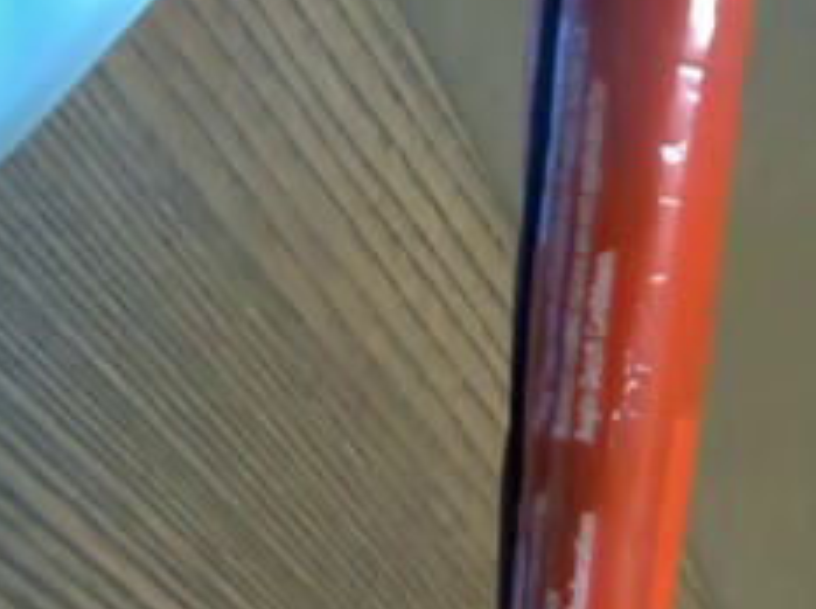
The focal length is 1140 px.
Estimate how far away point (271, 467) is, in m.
0.20
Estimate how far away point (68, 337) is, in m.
0.16
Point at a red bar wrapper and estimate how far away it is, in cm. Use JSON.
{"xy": [656, 12], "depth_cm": 6.1}
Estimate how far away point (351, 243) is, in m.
0.21
